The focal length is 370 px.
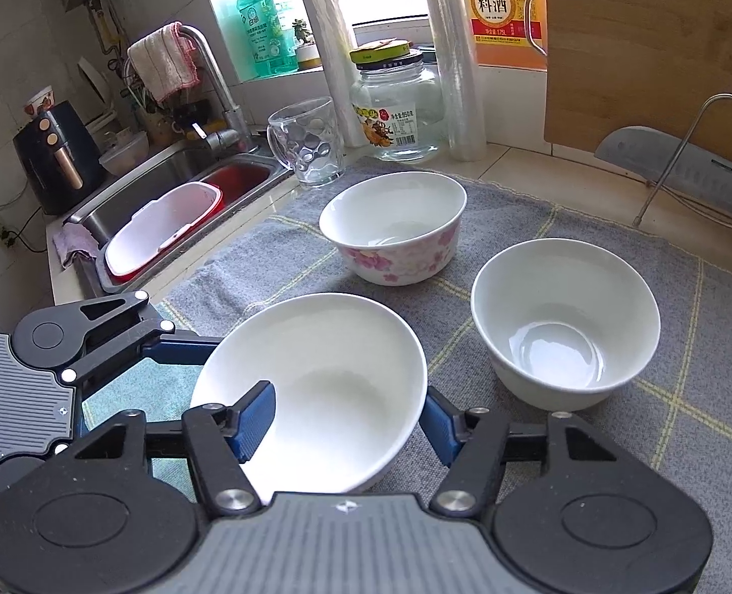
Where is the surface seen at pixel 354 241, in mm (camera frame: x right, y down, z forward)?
(-10, -45, 307)

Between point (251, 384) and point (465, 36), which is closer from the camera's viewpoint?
point (251, 384)

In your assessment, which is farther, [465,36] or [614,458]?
[465,36]

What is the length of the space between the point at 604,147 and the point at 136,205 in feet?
3.310

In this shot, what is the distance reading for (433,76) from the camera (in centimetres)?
39.5

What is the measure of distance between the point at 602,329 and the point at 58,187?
118.0 centimetres

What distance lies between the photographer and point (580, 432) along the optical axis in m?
0.078

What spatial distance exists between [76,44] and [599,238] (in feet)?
5.418

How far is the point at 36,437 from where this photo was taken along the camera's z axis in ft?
0.317

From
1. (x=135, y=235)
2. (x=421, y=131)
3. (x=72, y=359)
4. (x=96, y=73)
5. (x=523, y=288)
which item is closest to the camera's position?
(x=72, y=359)

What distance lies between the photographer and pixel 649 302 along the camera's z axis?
0.165 meters

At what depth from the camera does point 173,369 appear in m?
0.275

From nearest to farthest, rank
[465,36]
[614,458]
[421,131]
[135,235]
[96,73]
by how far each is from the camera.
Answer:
[614,458]
[465,36]
[421,131]
[135,235]
[96,73]

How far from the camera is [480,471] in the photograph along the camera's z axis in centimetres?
6.4

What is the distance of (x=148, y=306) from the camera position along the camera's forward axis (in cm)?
18.7

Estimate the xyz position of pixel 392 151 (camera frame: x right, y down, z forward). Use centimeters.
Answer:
(3.4, -18.0, 44.1)

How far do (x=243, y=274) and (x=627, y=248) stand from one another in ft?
1.158

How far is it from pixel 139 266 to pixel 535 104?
1.766 feet

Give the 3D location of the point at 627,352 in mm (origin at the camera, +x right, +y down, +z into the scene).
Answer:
(146, 30, 171)

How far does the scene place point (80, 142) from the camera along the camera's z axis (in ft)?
2.559

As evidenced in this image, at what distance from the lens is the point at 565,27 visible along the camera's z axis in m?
0.246

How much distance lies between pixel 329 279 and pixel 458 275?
0.105 meters

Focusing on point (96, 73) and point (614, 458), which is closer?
point (614, 458)
